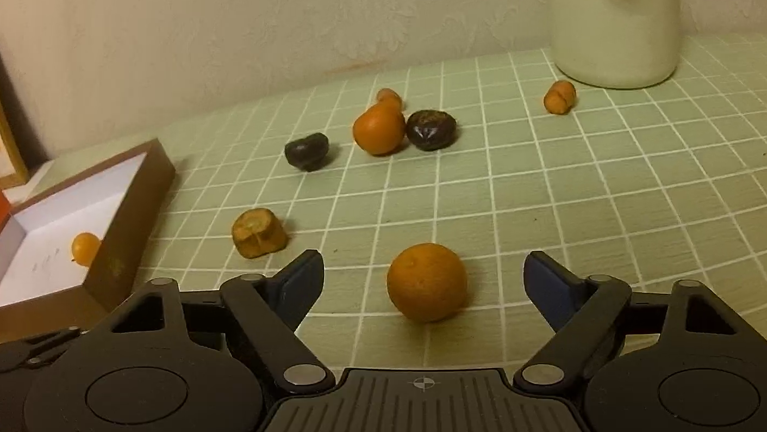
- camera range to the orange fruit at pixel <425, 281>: 7.1 inches
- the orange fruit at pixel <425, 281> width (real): 1.5 inches
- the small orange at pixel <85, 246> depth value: 10.4 inches
